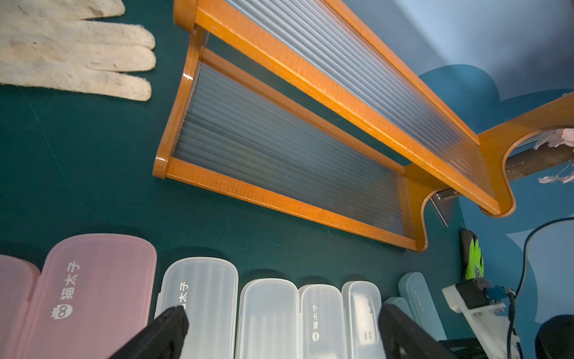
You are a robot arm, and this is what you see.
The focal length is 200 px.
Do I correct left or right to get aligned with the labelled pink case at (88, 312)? Relative to the end effector, the labelled pink case at (88, 312) falls on the left.
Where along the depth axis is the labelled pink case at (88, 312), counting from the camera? In this image, the depth of the labelled pink case at (88, 312) is roughly 6.1in.
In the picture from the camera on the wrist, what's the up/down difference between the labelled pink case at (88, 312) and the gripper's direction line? Viewed through the wrist-mounted camera, the labelled pink case at (88, 312) is displaced vertically from the gripper's boresight by 2.3in down.
